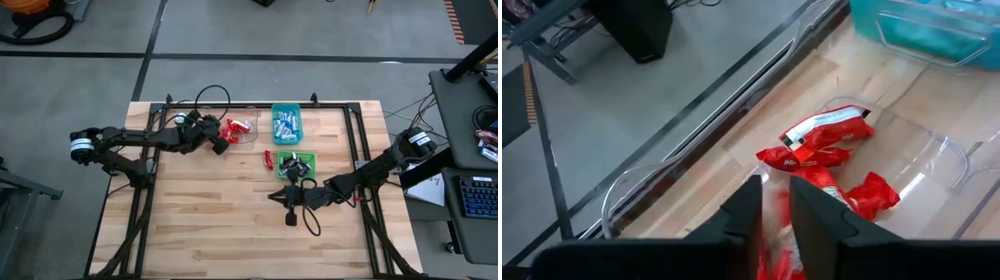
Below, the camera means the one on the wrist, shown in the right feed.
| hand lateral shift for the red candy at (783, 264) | Right 13 millimetres. |
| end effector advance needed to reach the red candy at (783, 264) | 48 millimetres. |
